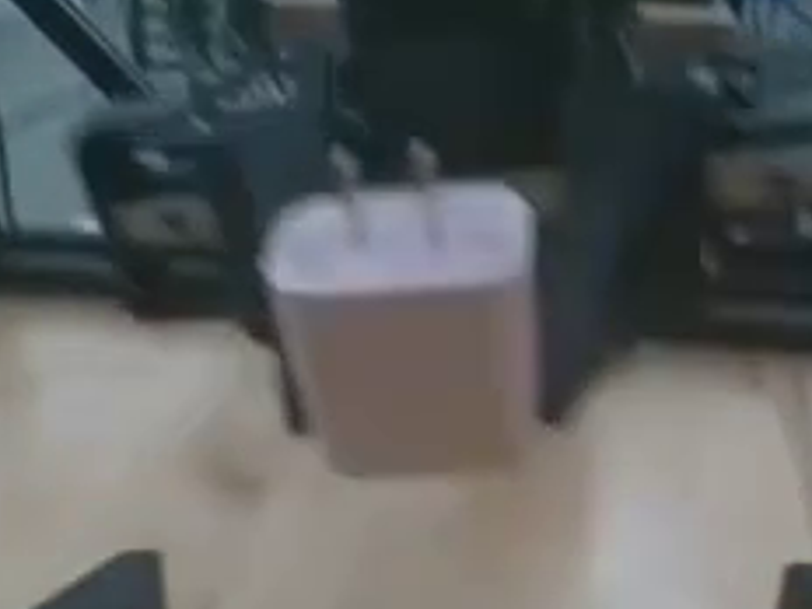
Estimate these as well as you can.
Input: Teleop here, how wide is the charger seen at (400, 323) so I can set the jaws? (Unit: centimetres)
Output: I'd say 4.2cm.
Input: what depth is the charger seen at (400, 323) at
(Unit: centimetres)
Output: The depth is 18.5cm.
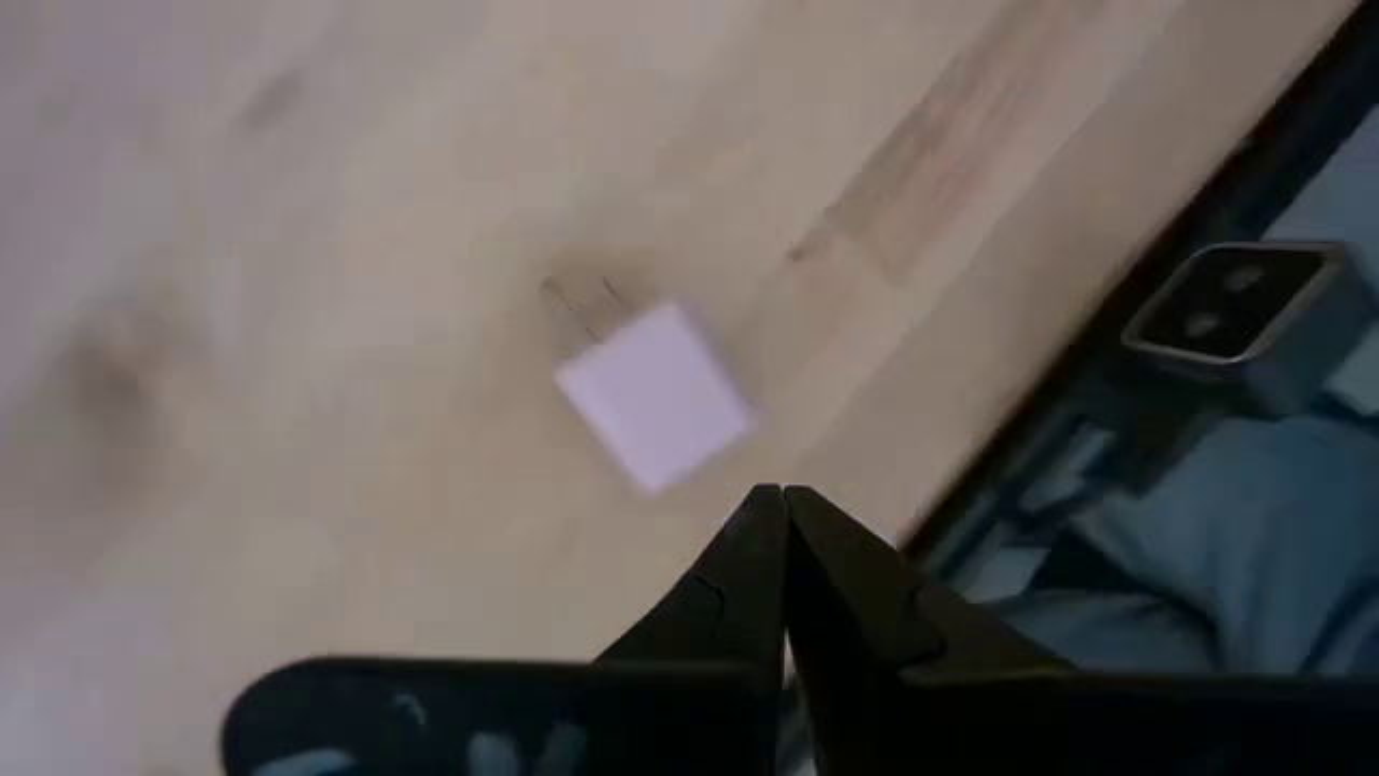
Input: Teleop here, how wide is the pale pink block seen at (653, 397) so I can set the jaws? (Unit: centimetres)
Output: I'd say 3.8cm.
Input: what depth is the pale pink block seen at (653, 397) at
(Unit: centimetres)
Output: The depth is 18.6cm.
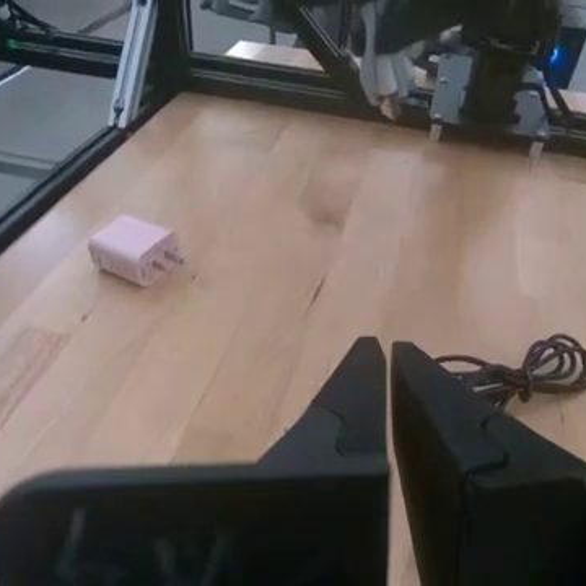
Input: Teleop here, how wide is the pink block seen at (137, 249) so I can set the jaws? (Unit: centimetres)
Output: I'd say 6.1cm.
Input: what depth is the pink block seen at (137, 249) at
(Unit: centimetres)
Output: The depth is 35.1cm.
